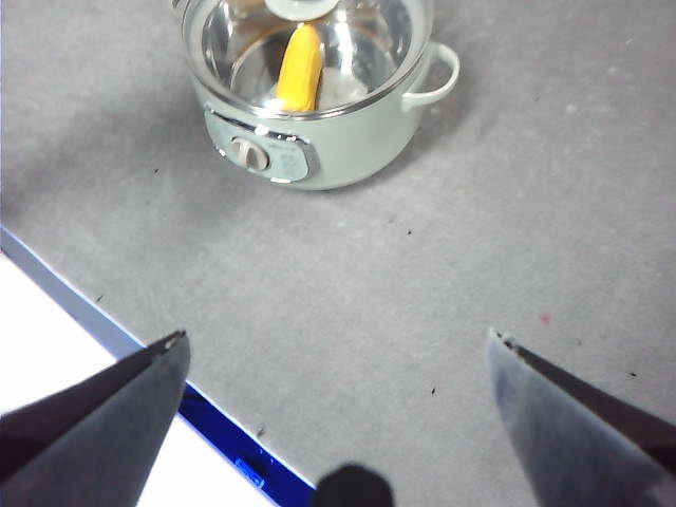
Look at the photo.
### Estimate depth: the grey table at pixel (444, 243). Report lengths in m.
0.504 m.

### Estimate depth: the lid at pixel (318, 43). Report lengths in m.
0.544 m.

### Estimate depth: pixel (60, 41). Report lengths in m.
0.640 m.

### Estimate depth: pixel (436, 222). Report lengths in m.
0.515 m.

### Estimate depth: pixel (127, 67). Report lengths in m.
0.619 m.

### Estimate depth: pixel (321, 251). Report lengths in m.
0.506 m.

